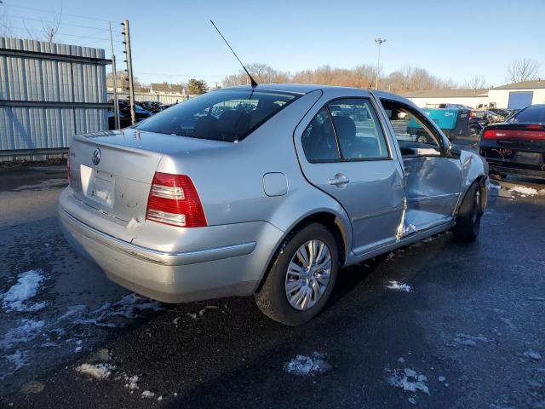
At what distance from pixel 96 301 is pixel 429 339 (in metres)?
2.48

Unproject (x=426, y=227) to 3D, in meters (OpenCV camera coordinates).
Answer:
(1.53, 0.22, 4.36)

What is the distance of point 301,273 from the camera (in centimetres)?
305

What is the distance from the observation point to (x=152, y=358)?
106 inches

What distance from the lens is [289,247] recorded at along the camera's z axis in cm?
286

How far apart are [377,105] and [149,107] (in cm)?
3159

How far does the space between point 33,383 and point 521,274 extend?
4203 mm

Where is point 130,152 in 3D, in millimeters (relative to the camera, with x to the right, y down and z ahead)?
(-855, -316, 2646)

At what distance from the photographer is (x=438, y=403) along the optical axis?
7.74ft

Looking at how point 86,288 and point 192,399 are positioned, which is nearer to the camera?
point 192,399

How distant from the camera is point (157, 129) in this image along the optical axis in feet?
10.9

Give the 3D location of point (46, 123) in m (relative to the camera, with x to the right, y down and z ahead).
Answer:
(-5.29, -1.90, 10.27)

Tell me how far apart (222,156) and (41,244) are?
305cm

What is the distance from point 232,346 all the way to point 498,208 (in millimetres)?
6005

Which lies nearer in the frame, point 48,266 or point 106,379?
point 106,379

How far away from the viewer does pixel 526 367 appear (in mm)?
2719

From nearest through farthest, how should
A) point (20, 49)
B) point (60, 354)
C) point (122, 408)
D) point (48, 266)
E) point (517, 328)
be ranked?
point (122, 408), point (60, 354), point (517, 328), point (48, 266), point (20, 49)

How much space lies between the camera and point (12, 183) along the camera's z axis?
7918mm

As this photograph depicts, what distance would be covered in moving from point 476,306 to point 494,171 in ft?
24.0

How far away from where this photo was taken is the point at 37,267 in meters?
4.00

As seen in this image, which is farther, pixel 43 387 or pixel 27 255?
pixel 27 255

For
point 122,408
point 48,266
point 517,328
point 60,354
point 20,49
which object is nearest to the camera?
point 122,408

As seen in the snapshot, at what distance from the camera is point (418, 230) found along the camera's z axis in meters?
4.22
